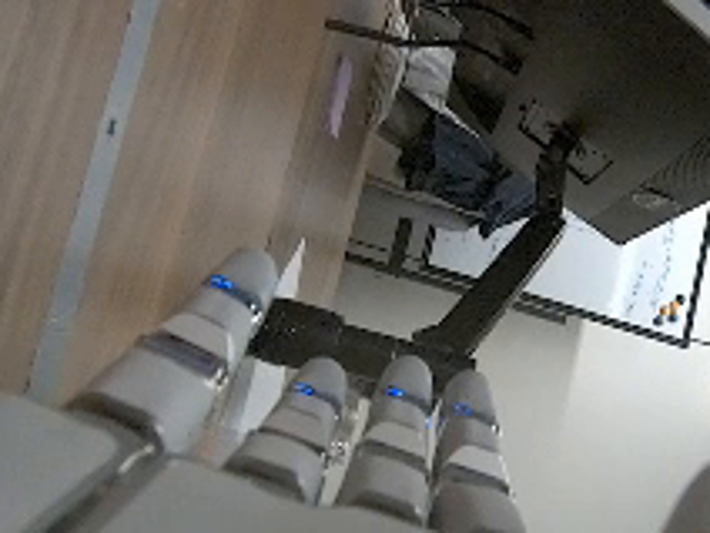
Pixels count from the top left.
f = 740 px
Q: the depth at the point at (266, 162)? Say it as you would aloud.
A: Nineteen inches.
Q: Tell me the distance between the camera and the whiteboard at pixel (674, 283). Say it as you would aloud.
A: Seventy-six inches.
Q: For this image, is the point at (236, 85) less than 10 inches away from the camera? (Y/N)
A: N.
